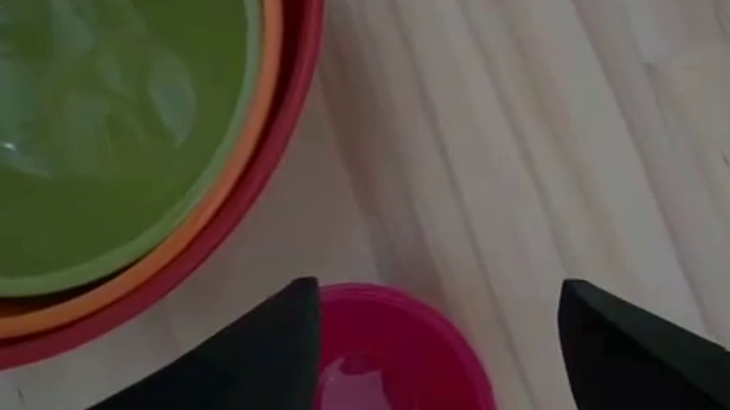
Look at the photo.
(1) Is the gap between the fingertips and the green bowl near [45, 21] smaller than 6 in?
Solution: No.
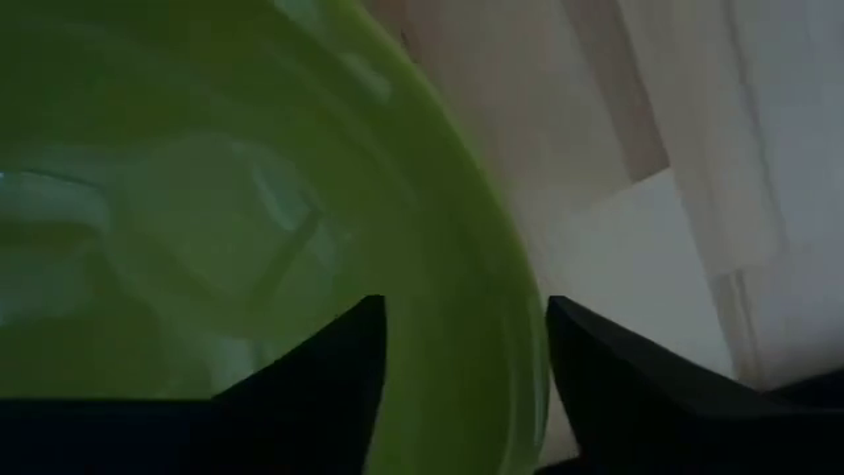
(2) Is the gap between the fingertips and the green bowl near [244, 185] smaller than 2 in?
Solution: No.
